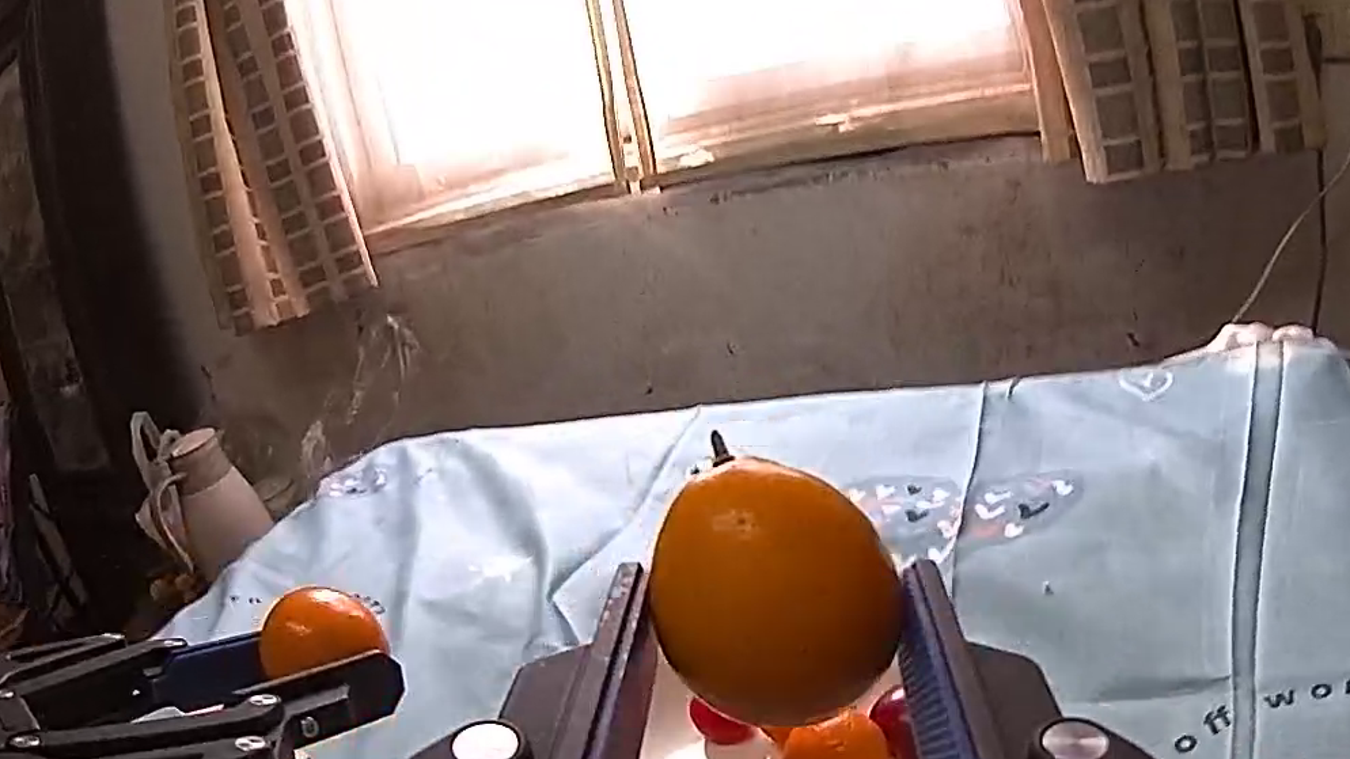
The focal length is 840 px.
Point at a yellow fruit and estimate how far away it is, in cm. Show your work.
Location: (776, 595)
Edge pixels: (655, 545), (894, 649)
Apparent span = sqrt((894 - 655)^2 + (649 - 545)^2) = 261 px
Actual span ≈ 3.6 cm
Depth = focal length * actual span / apparent span = 840 * 3.6 / 261 = 11.6 cm
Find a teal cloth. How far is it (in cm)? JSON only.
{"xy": [1243, 565], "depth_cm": 36.7}
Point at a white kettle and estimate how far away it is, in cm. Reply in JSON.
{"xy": [201, 509], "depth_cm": 92.6}
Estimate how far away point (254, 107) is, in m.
1.048
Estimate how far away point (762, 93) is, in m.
1.062
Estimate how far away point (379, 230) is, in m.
1.215
